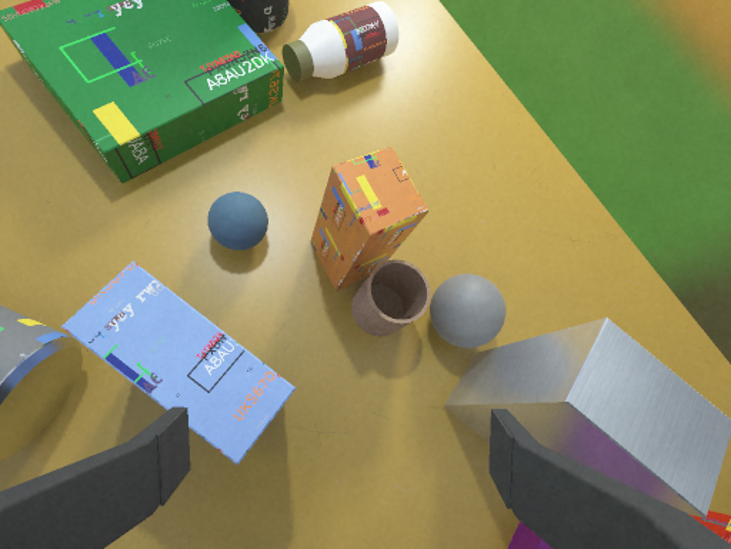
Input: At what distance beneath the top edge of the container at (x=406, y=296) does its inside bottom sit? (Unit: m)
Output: 0.051
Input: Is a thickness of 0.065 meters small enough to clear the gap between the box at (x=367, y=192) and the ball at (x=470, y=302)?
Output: no
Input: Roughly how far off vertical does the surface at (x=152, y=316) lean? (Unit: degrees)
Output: 90
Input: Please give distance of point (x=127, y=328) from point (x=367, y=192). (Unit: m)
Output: 0.135
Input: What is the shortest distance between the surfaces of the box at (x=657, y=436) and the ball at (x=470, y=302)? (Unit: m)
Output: 0.006
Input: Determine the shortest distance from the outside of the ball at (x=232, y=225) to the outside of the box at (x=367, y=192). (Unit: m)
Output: 0.034
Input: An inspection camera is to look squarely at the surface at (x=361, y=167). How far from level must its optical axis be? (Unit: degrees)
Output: 90
